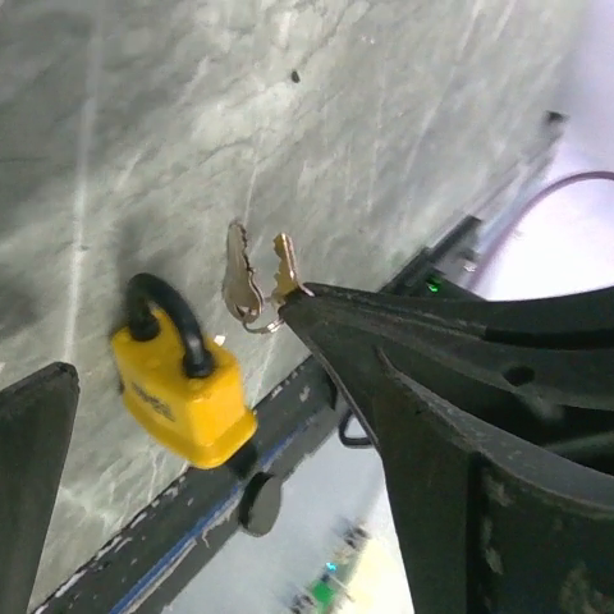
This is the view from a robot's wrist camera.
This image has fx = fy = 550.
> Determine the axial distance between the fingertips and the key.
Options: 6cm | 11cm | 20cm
6cm
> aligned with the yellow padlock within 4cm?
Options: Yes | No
Yes
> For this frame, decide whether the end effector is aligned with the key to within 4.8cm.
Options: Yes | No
Yes
